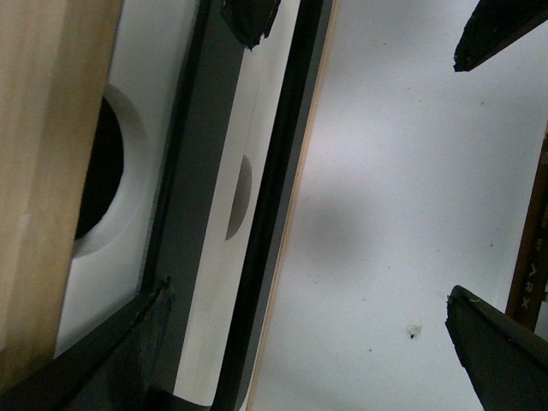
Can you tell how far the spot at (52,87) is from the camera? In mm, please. 63
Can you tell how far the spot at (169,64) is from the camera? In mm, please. 89
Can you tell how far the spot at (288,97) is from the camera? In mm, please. 99
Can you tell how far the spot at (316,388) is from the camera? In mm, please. 259
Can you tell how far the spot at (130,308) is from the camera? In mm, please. 81
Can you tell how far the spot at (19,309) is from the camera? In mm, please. 66
